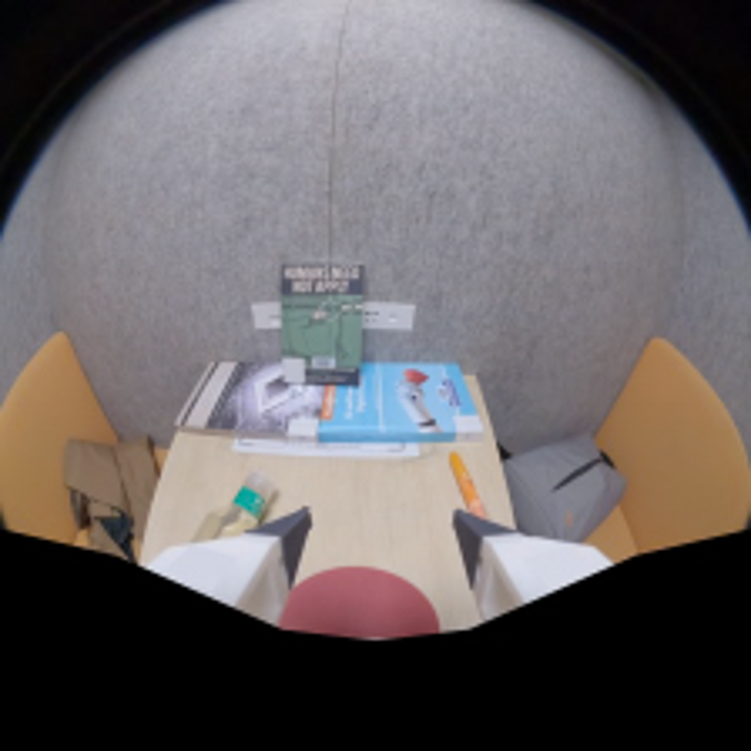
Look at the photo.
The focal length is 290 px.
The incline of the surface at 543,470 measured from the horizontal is 10 degrees.
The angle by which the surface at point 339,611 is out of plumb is 89 degrees.
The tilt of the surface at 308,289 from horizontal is 73 degrees.
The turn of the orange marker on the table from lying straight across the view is 81 degrees.
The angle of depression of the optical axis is 36 degrees.
